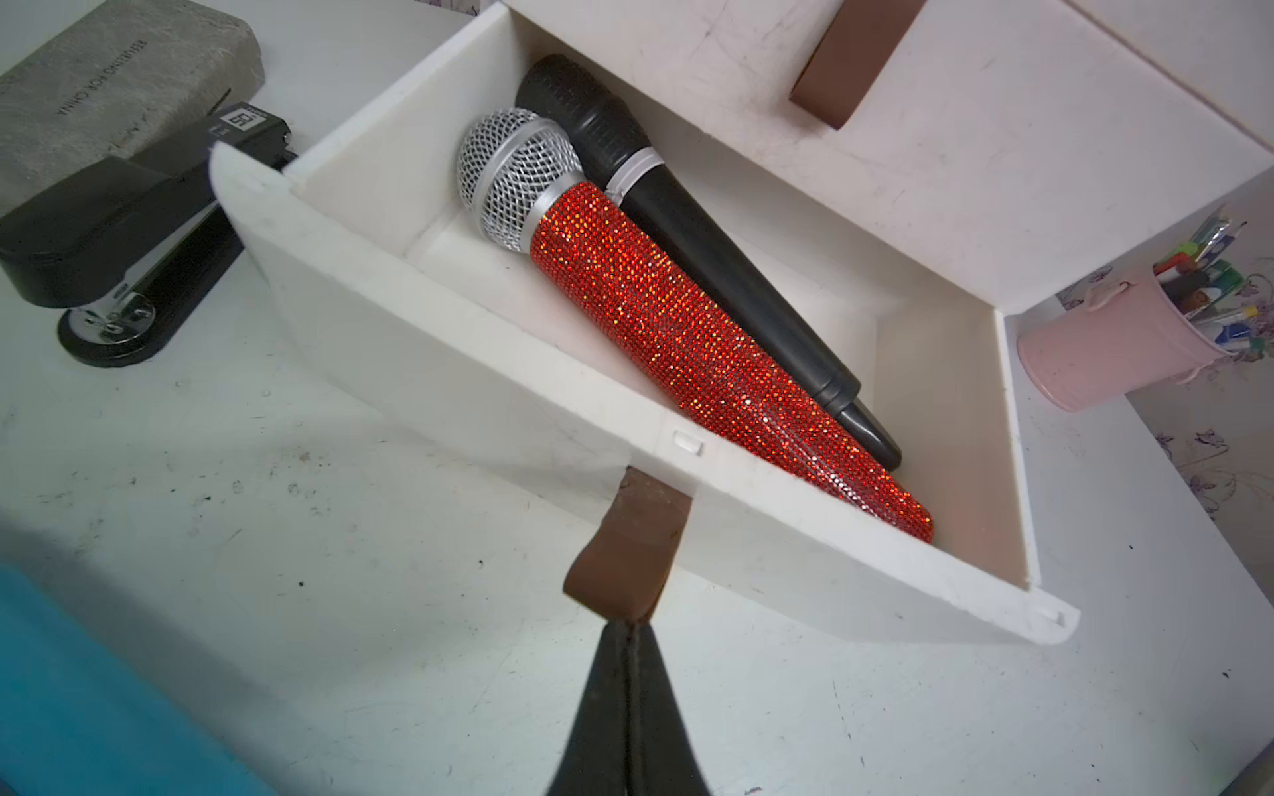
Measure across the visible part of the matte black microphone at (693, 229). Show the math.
Real span ~ 19.4 cm
Edges: (532, 65), (862, 401)
Span in pixels = sqrt((862 - 532)**2 + (401 - 65)**2) = 471 px
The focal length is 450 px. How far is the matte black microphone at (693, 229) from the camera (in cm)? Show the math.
Distance from the camera = focal length * real span / span in pixels = 450 * 19.4 / 471 = 18.5 cm
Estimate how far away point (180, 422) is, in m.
0.206
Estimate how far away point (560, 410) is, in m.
0.102
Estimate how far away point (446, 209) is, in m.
0.191
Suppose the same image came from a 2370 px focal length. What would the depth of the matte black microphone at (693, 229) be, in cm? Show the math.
Distance from the camera = focal length * real span / span in pixels = 2370 * 19.4 / 471 = 97.6 cm
